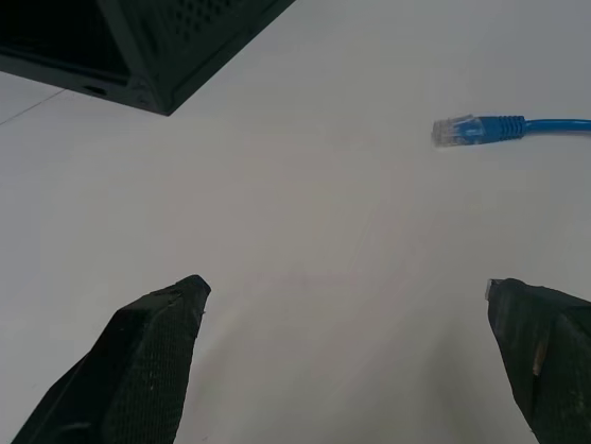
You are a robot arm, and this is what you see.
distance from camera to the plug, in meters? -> About 0.200 m.
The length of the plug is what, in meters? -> About 0.043 m.
